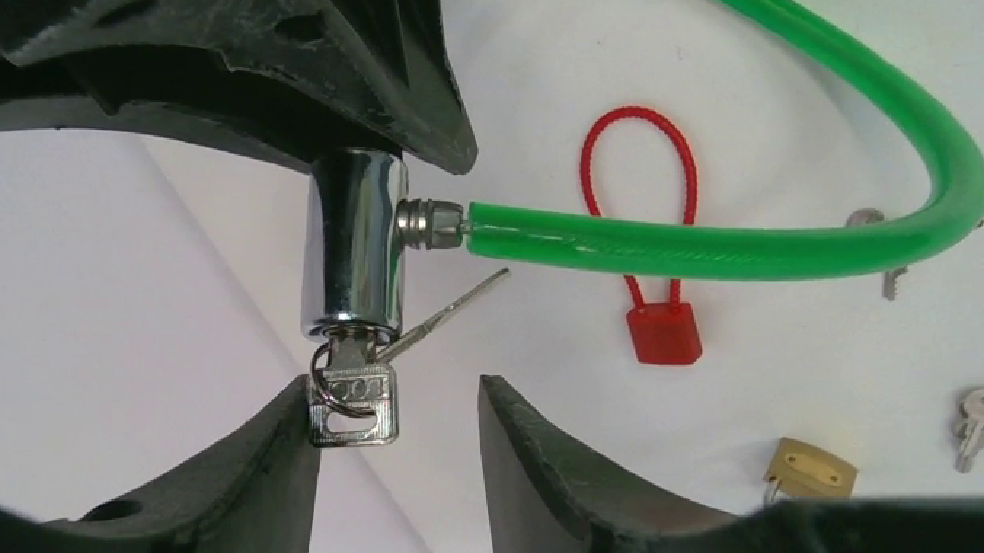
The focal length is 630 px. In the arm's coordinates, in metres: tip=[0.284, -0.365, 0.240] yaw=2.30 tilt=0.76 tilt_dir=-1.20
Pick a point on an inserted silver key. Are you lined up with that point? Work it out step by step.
Inserted silver key: pixel (354, 405)
Spot straight below the gripper: (728, 132)
Offset right in the image ≈ 0.006 m (as if seen from straight overhead; perspective puts the point's pixel left of the landing spot)
Offset up in the image ≈ 0.013 m (as if seen from straight overhead; perspective puts the point's pixel below the landing spot)
Image right, in the arm's axes = (cos(yaw), sin(yaw)) = (cos(2.30), sin(2.30)) = (-0.666, 0.746)
Image up, in the arm's axes = (-sin(yaw), cos(yaw)) = (-0.746, -0.666)
Move = offset right × image right + offset up × image up = 0.006 × (-0.666, 0.746) + 0.013 × (-0.746, -0.666) = (-0.014, -0.004) m
Target = tip + move = (0.284, -0.365) + (-0.014, -0.004) = (0.270, -0.369) m
Distance to move = √((-0.014)² + (-0.004)²) = 0.015 m
Lined up (within 0.02 m)? 0.015 < 0.02, so yes
